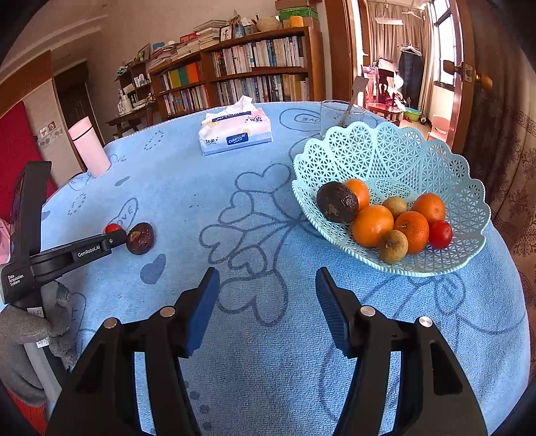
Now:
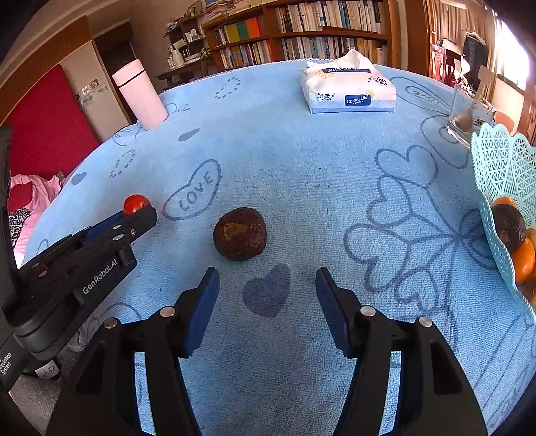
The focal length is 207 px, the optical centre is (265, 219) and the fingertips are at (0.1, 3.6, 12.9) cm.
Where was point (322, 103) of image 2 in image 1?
[210, 146]
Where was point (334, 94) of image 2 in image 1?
[217, 138]
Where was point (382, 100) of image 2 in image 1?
[258, 134]
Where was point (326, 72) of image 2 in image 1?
[214, 121]
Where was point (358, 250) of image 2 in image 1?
[207, 240]
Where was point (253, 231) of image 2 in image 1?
[143, 234]
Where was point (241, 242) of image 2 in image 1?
[137, 241]
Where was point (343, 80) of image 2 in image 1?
[225, 125]
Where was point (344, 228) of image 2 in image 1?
[201, 228]
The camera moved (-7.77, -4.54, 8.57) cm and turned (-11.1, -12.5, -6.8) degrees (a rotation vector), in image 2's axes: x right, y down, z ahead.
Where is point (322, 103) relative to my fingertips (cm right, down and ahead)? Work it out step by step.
Match in image 1: (210, 146)
Lens distortion: too large to triangulate
Estimated depth: about 22.6 cm
Right of the camera: about 7.3 cm
Down from the camera: about -14.9 cm
From the fingertips = (right, down, depth) - fingertips = (7.3, -14.9, 22.6) - (0.1, 3.6, 12.9) = (7.2, -18.5, 9.7) cm
If I closed now, would that point be between the fingertips? no
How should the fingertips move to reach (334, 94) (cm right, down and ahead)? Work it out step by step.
Match in image 1: (217, 138)
Lens distortion: too large to triangulate
Estimated depth: about 21.2 cm
Right of the camera: about 8.6 cm
Down from the camera: about -15.5 cm
From the fingertips = (right, down, depth) - fingertips = (8.6, -15.5, 21.2) - (0.1, 3.6, 12.9) = (8.5, -19.1, 8.3) cm
If I closed now, would that point be between the fingertips? no
